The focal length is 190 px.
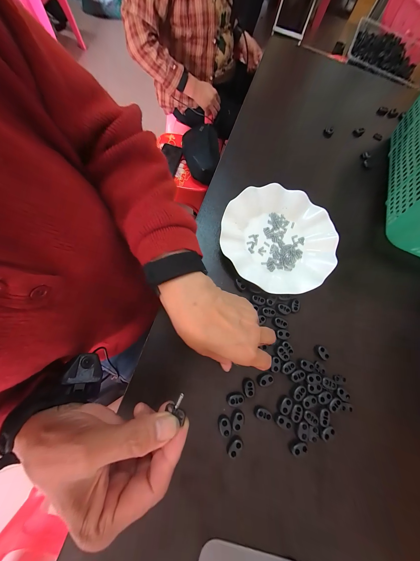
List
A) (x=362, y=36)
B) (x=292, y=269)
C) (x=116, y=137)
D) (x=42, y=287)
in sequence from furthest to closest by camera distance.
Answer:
(x=362, y=36) > (x=292, y=269) > (x=116, y=137) > (x=42, y=287)

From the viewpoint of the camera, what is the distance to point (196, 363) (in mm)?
265

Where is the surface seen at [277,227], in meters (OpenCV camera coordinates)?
(0.113, -0.088, 0.324)

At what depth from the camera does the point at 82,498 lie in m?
0.12

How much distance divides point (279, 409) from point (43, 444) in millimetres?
240

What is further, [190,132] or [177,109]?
[177,109]

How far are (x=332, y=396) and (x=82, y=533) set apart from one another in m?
0.28

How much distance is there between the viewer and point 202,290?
18.2cm

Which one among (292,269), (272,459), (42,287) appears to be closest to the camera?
(42,287)

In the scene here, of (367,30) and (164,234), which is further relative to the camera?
(367,30)

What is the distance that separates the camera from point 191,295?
17.8cm

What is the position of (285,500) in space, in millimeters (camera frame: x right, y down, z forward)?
(87, 253, 222)

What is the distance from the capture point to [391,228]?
1.048ft

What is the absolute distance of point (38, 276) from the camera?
0.14 meters

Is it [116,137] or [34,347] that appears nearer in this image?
[34,347]

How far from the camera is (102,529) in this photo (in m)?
0.12

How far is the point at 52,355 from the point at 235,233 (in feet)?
0.87

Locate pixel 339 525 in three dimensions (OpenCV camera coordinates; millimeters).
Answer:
(145, 273, 216)

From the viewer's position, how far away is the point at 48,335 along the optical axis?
0.526 feet

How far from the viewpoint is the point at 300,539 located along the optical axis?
21.3 centimetres

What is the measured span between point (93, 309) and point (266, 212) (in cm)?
29.3

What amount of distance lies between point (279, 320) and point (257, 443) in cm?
15.5

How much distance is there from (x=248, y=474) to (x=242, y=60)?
142.0 cm
